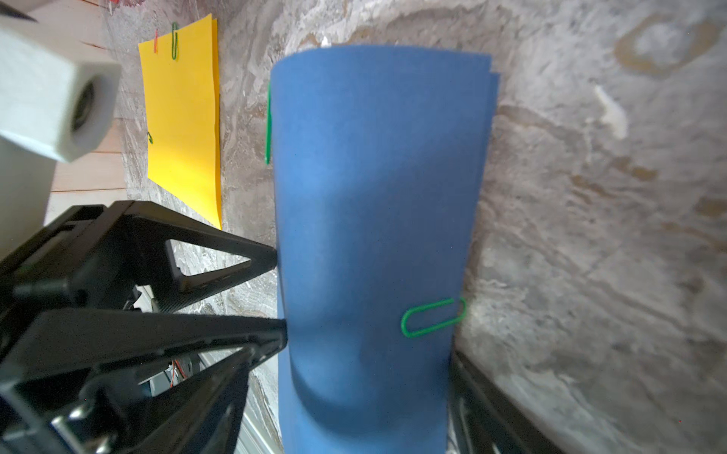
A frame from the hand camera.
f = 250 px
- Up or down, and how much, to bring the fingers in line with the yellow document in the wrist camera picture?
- 64 millimeters up
